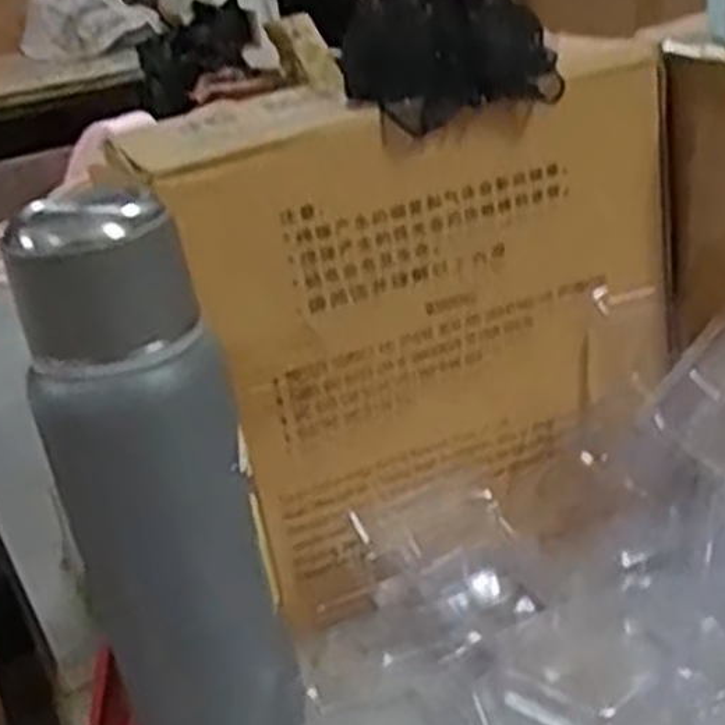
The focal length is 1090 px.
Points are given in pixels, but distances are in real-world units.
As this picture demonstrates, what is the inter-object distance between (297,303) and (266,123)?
115mm

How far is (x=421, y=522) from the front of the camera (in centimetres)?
62.4

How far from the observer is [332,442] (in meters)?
0.59

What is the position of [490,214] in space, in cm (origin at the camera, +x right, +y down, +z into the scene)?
(6.8, -7.7, 57.9)

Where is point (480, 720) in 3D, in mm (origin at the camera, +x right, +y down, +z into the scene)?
(58, 175, 521)

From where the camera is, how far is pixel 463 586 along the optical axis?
64.1cm

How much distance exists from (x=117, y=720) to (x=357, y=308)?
0.796ft

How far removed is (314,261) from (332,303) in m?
0.02

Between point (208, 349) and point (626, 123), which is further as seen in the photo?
point (626, 123)

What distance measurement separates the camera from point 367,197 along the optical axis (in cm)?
55.0

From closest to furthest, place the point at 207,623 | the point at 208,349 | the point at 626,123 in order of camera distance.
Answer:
the point at 208,349 → the point at 207,623 → the point at 626,123

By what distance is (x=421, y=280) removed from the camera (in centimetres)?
57.8

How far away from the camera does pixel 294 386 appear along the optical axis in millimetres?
567

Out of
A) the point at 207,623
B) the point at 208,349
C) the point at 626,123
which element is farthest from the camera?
the point at 626,123

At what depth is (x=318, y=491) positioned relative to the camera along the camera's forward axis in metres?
0.59

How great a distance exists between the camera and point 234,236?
20.80 inches

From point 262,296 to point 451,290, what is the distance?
10.5cm

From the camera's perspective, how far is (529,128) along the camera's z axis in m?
0.56

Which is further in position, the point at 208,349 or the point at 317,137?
the point at 317,137

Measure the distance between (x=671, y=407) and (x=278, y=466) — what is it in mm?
221

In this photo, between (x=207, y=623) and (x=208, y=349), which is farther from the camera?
(x=207, y=623)

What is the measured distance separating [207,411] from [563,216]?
0.798 feet

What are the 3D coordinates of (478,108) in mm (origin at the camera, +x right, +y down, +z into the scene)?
(58, -125, 549)
